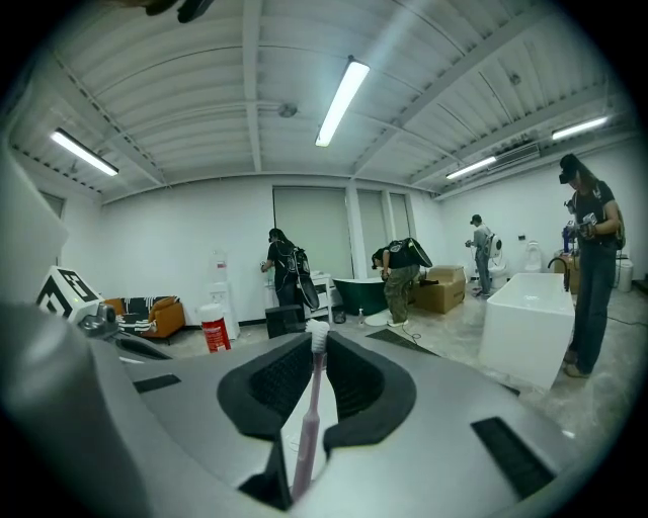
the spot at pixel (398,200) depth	3.73 m
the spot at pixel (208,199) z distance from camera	2.31 m
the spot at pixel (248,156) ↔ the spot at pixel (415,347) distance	3.09 m
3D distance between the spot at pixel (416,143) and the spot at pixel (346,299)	3.06 m
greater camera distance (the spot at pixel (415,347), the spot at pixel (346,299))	the spot at pixel (346,299)
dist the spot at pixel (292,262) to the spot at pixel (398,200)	3.45 m
